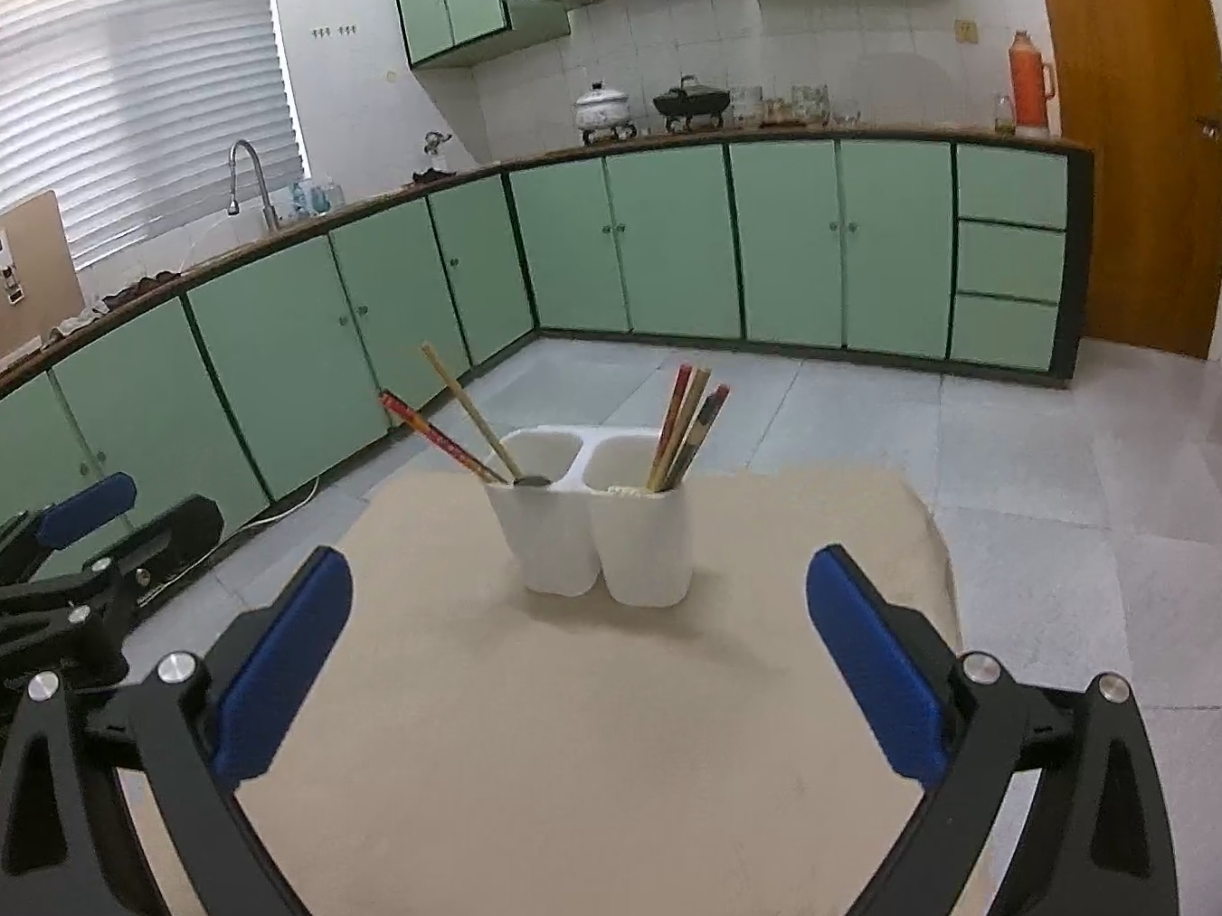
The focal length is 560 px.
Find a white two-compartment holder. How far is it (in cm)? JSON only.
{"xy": [565, 532], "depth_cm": 39.8}
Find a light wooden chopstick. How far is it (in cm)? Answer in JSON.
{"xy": [696, 397], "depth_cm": 29.8}
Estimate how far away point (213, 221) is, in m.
1.622
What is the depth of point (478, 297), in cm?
208.8
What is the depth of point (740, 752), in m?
0.283
